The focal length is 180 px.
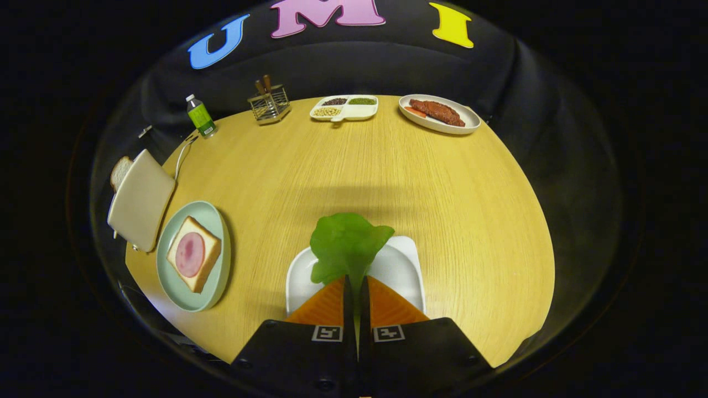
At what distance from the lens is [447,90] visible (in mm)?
456

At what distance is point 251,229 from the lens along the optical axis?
0.740 feet

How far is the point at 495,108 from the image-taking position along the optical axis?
0.478 metres

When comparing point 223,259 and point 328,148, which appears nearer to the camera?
point 223,259

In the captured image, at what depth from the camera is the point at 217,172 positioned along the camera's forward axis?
1.014ft

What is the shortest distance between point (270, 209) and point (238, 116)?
1.870ft

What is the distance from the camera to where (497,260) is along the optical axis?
0.590 ft

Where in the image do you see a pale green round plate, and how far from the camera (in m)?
(213, 213), 0.221 m

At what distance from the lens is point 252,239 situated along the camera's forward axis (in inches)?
8.51

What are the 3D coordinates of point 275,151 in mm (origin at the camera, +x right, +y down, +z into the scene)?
(-174, -131, 332)

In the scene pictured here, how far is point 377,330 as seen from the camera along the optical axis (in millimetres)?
65

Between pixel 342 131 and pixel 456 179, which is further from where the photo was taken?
pixel 342 131

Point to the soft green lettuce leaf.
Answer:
(347, 243)

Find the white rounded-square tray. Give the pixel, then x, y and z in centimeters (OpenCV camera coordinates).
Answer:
(406, 265), at (5.2, 7.5, 18.5)

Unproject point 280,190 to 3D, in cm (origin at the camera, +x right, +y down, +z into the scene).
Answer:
(-12.4, -2.9, 26.6)

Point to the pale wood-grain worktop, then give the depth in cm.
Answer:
[359, 166], 28.9 cm

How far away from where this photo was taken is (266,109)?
1.220 feet

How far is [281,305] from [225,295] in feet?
0.302

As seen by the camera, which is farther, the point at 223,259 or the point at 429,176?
the point at 429,176

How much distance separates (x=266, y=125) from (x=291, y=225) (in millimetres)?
382

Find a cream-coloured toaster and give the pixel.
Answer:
(141, 199)

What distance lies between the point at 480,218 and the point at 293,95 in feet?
2.250
